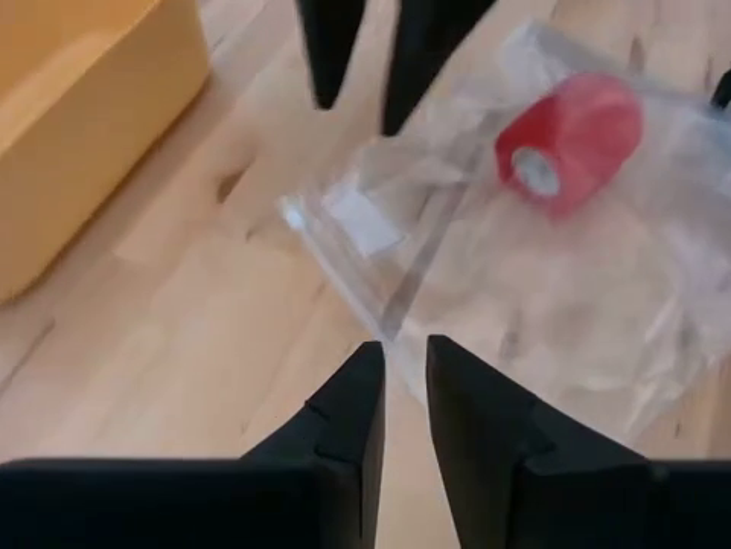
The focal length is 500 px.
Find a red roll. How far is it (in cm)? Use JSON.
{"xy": [568, 144], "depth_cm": 23.8}
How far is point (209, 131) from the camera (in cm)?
34.9
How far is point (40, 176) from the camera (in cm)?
26.2
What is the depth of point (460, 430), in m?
0.080
